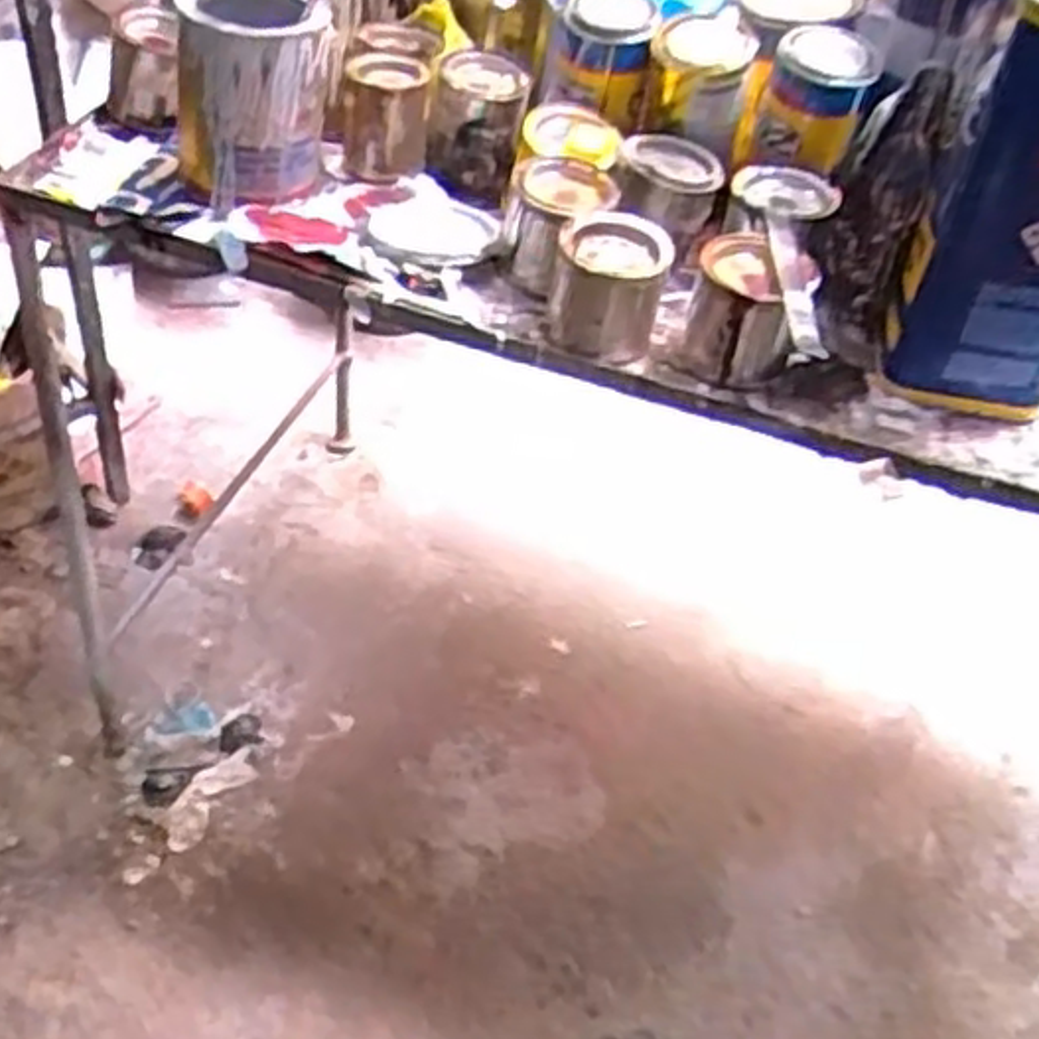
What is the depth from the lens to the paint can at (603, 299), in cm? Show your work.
Edges: (627, 213), (585, 361)
True size parallel to the image plane: about 10.4 cm
Apparent size = sqrt((627 - 585)^2 + (361 - 213)^2) = 154 px
Focal length: about 1210 px
Depth = focal length * true size / apparent size = 1210 * 10.4 / 154 = 81.7 cm
